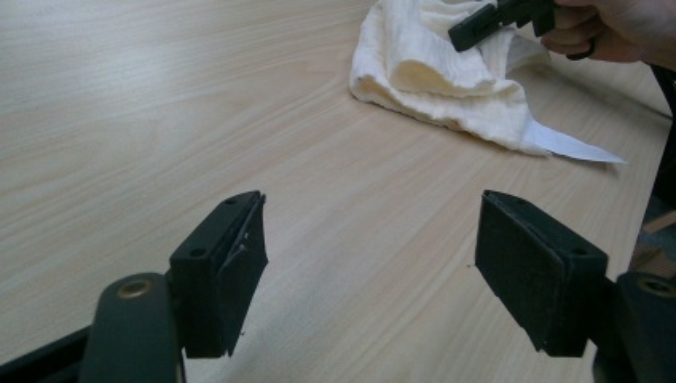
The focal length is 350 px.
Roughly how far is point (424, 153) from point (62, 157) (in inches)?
8.19

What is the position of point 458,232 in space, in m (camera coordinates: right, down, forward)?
(0.071, 0.024, 0.204)

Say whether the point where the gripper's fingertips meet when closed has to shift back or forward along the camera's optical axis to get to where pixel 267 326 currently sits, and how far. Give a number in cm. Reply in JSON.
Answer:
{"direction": "forward", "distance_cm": 3.3}

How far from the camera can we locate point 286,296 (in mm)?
157

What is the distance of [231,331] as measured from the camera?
0.073m

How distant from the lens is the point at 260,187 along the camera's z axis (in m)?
0.189

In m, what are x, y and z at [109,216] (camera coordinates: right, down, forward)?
(-0.105, 0.011, 0.158)

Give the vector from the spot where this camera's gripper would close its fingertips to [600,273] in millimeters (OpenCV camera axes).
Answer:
(40, 8, -49)

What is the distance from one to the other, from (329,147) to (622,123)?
31.2 cm

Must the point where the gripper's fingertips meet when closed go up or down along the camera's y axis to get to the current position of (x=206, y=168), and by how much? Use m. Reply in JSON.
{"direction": "up", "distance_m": 0.020}

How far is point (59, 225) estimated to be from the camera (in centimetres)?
15.0

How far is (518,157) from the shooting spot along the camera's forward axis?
10.35 inches

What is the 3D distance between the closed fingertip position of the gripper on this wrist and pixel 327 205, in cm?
8.1

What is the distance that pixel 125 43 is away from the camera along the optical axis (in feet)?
0.762

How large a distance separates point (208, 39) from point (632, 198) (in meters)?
0.346

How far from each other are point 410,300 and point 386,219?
0.154ft

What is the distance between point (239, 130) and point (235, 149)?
1.6 cm

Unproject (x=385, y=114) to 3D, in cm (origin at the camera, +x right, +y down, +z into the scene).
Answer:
(3.4, -5.7, 25.5)

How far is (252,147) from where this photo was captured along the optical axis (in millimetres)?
204

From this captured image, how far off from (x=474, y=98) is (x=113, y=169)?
250mm

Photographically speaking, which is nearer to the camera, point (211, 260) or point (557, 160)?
point (211, 260)

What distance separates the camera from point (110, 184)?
0.168 meters

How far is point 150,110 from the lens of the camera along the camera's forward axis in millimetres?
202

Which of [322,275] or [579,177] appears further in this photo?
[579,177]

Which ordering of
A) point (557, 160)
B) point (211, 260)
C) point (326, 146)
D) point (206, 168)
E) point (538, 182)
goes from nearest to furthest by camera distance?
point (211, 260)
point (206, 168)
point (326, 146)
point (538, 182)
point (557, 160)

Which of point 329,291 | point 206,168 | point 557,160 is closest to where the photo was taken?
point 329,291

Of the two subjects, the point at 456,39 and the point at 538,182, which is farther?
the point at 456,39
